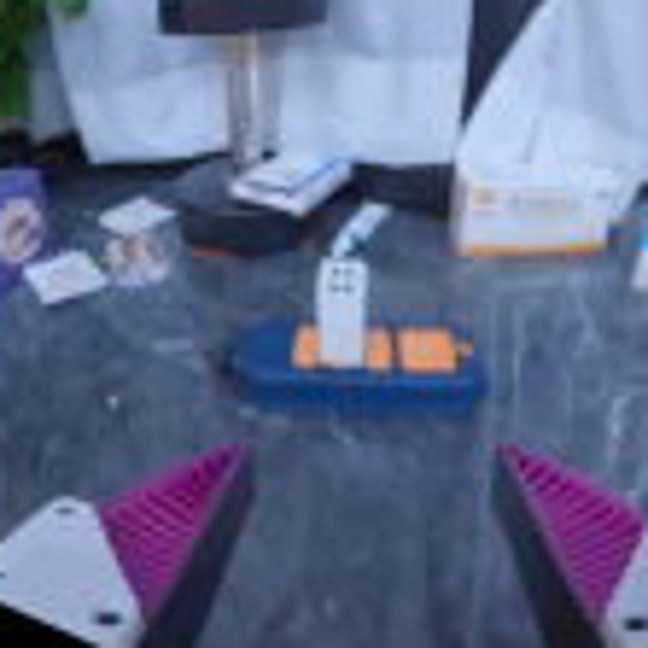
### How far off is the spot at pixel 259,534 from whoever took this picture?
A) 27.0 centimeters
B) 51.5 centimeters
A

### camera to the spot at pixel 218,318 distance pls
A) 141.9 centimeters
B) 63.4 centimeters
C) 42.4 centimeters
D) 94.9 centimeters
C

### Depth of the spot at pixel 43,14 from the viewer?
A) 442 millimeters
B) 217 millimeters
A

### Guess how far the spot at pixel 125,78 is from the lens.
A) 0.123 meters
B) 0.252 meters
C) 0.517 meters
C

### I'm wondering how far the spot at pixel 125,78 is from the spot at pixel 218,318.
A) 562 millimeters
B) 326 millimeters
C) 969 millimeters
B

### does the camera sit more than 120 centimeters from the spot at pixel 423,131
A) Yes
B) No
B

